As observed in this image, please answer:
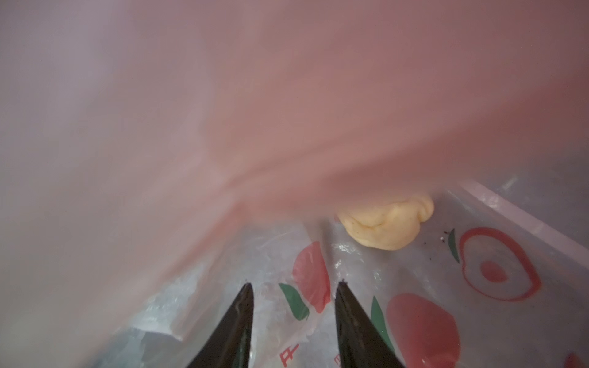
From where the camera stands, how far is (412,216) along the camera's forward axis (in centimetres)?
14.6

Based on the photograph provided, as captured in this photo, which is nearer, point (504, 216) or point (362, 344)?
point (362, 344)

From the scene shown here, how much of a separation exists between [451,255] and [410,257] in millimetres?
29

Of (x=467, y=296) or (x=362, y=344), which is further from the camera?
(x=467, y=296)

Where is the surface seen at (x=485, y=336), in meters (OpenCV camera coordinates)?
(0.136, 0.103, 0.144)

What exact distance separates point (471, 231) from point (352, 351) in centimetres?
15.3

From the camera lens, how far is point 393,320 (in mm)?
164

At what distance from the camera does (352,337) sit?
7.2 centimetres

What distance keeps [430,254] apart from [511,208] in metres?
0.07

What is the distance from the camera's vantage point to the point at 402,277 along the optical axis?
17.0 centimetres

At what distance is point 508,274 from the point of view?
0.15 meters

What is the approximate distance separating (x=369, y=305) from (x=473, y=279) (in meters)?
0.08

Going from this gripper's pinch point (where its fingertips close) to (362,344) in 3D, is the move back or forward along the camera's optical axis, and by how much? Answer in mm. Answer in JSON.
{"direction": "back", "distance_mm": 30}

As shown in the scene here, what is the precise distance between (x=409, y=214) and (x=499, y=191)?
0.285 feet

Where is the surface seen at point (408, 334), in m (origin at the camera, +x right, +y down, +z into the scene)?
(0.090, 0.112, 0.158)

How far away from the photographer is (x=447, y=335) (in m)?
0.15

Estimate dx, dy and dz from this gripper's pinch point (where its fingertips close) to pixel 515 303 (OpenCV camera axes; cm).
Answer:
(15.8, 3.2, 5.0)

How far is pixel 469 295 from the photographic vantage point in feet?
0.50

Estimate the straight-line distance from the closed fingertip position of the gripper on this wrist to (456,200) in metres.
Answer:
0.16

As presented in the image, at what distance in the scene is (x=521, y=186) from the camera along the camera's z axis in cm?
16.2

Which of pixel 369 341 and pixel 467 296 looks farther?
pixel 467 296

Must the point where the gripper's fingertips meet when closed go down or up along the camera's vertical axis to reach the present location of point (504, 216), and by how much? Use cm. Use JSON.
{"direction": "up", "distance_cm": 2.3}

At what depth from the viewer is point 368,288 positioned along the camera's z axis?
17.5 cm

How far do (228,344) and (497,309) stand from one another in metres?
0.19

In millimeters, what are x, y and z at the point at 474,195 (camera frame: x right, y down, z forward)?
(151, 13, 170)
